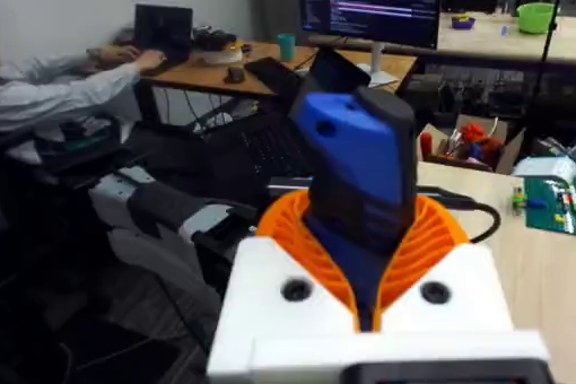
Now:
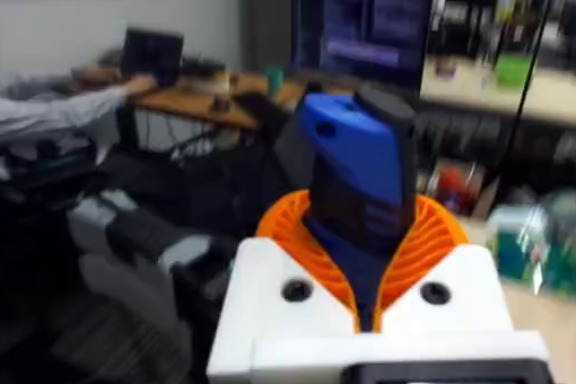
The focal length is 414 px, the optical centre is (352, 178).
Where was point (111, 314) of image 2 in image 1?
[150, 285]
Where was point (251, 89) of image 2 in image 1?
[264, 57]
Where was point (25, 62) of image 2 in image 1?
[42, 46]
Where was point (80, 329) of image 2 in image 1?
[123, 300]
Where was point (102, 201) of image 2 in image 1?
[121, 177]
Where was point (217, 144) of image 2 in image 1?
[236, 112]
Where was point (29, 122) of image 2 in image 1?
[52, 104]
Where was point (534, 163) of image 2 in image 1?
[561, 113]
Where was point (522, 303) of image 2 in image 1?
[551, 253]
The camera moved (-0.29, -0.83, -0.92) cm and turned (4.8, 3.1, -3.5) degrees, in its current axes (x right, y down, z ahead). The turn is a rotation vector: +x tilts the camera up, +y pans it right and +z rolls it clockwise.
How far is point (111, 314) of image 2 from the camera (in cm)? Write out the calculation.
Same point in image 1: (150, 285)
Lens distortion: small
Corrected for the turn = (150, 285) rotated by (-4.8, -3.1, 3.5) degrees = (108, 313)
Shift in x = 108 - 111 = -3 px, too small to triangulate
Depth ~ 157.8 cm
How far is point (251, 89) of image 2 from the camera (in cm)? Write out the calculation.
Same point in image 1: (264, 57)
Lens distortion: small
Corrected for the turn = (264, 57) rotated by (-4.8, -3.1, 3.5) degrees = (249, 87)
Shift in x = 249 - 251 = -2 px, too small to triangulate
Depth ~ 174.5 cm
